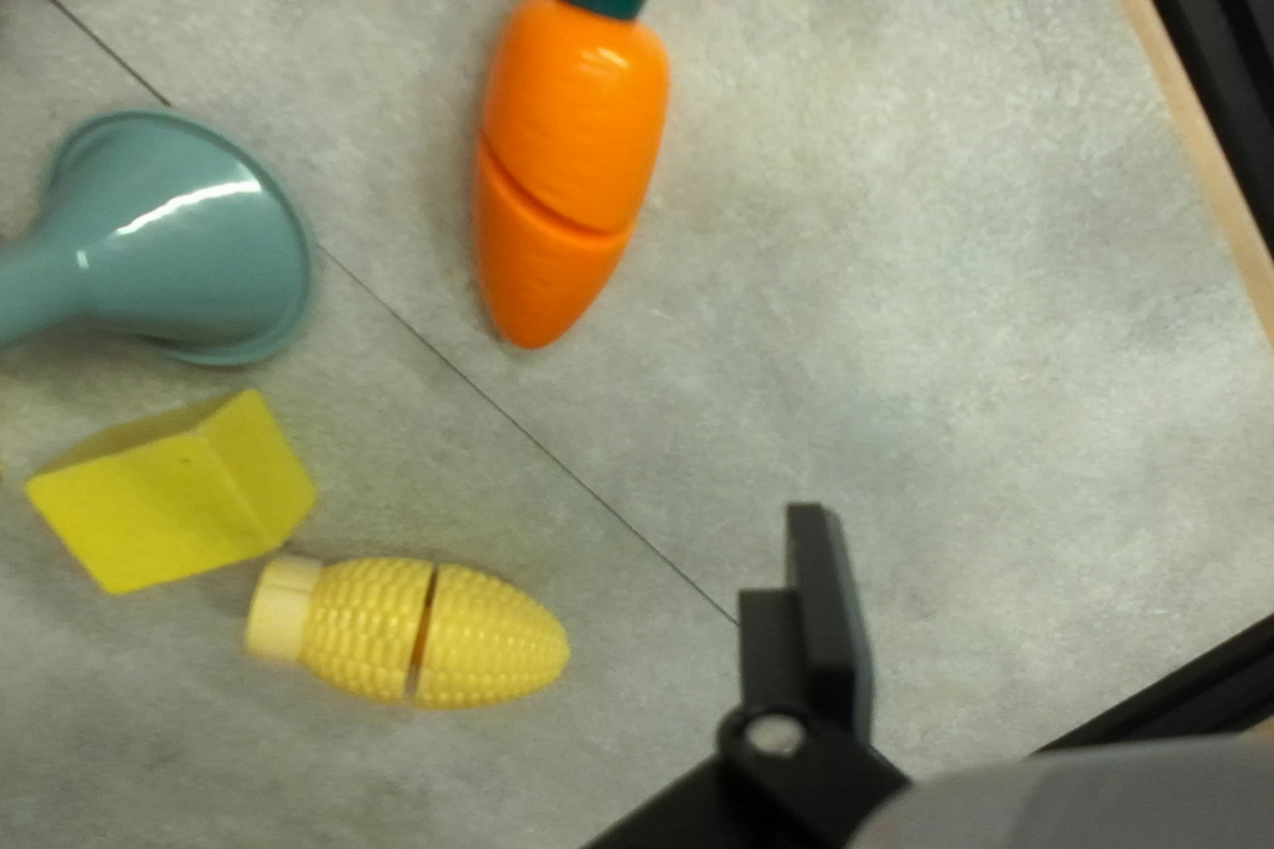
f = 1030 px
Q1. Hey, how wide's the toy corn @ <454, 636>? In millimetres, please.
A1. Best guess: 35 millimetres.

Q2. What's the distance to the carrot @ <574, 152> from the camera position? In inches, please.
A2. Somewhere near 7.5 inches.

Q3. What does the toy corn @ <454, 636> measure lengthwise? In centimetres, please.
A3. I'd put the toy corn @ <454, 636> at 7.7 centimetres.

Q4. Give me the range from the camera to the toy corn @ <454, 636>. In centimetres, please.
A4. Close to 25.1 centimetres.

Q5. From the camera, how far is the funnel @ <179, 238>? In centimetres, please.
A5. The depth is 19.7 centimetres.

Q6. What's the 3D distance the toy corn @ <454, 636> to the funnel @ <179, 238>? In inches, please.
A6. Around 4.1 inches, point to point.

